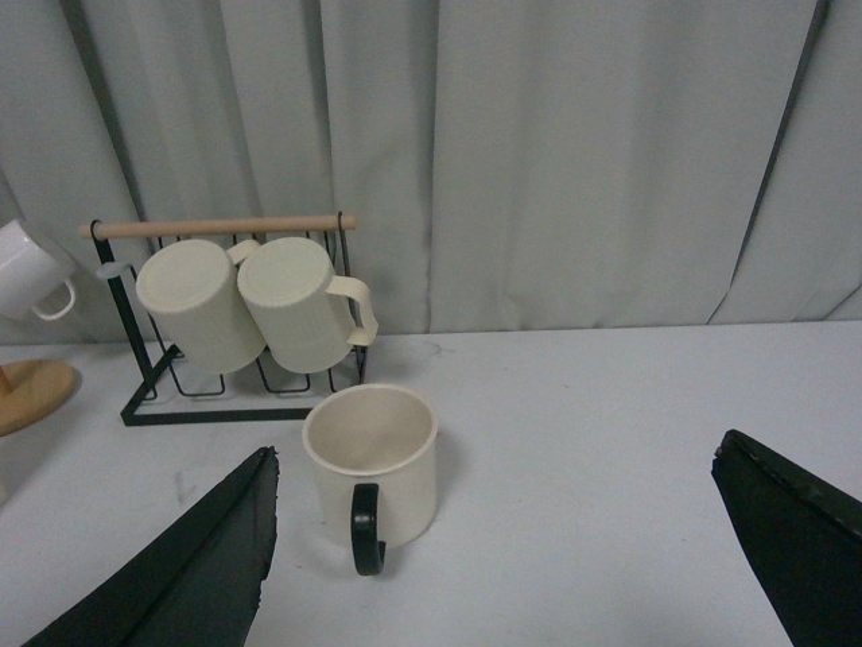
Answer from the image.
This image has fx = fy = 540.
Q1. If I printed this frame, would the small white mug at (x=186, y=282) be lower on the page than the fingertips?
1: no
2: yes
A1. 1

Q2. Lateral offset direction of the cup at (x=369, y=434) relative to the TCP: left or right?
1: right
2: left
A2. 2

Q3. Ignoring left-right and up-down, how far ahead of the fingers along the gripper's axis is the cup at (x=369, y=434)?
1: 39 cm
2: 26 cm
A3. 2

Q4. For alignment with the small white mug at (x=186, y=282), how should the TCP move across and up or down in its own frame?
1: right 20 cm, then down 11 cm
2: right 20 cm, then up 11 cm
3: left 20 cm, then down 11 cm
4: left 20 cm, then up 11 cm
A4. 3

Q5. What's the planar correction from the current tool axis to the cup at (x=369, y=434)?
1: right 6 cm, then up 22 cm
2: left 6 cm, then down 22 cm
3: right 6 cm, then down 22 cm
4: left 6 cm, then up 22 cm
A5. 2

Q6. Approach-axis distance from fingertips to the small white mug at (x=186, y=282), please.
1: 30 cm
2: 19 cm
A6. 1

